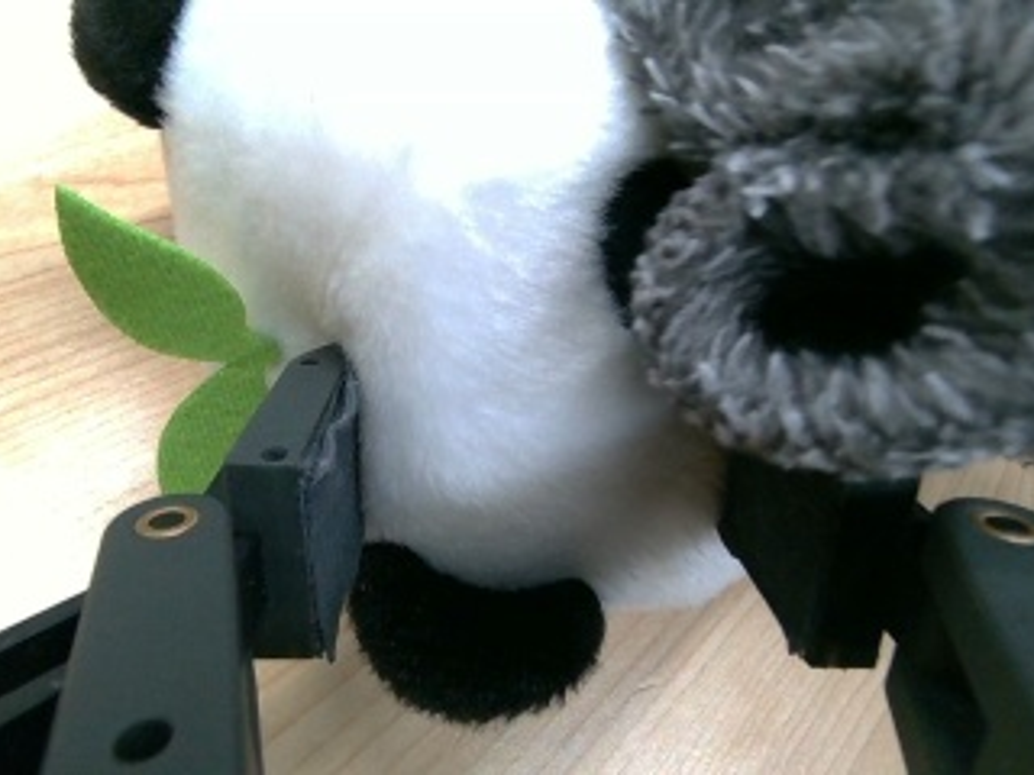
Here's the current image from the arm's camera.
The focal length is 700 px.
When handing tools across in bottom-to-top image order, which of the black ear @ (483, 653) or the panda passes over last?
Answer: the panda
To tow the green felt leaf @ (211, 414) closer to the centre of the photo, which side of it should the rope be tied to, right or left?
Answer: right
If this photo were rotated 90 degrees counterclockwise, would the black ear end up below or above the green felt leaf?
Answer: above
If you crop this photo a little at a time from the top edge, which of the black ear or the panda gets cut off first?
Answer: the panda
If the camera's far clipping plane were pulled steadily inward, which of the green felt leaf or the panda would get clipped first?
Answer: the green felt leaf
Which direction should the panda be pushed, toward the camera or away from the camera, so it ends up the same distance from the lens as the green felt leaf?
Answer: away from the camera
